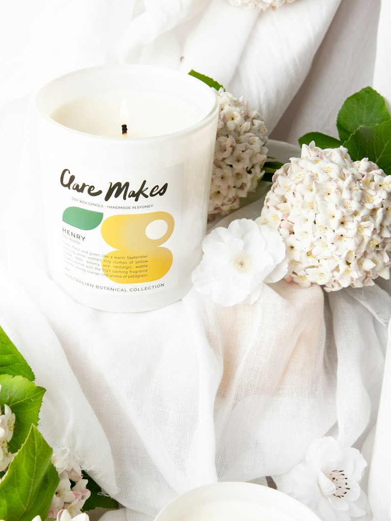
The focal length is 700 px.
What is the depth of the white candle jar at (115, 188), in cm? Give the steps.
Edge pixels: (129, 65), (130, 313)
True size ≈ 18.3 cm
Size in pixels = √((130 - 129)² + (313 - 65)²) = 248 px
Depth = focal length × true size / size in pixels = 700 × 18.3 / 248 = 51.7 cm
